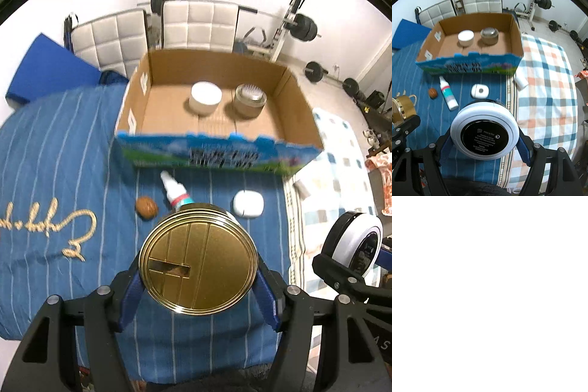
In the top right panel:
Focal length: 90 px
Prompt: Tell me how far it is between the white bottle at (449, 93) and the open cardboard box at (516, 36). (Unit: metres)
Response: 0.295 metres

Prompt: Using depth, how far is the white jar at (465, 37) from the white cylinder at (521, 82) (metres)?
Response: 0.272 metres

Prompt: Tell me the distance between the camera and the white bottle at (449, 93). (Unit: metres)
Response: 0.279 metres

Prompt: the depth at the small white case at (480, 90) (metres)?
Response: 0.284 metres

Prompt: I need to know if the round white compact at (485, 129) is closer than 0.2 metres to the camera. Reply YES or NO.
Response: YES

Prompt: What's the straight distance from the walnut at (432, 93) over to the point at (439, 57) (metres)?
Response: 0.171 metres

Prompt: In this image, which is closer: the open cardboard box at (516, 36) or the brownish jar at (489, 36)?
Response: the open cardboard box

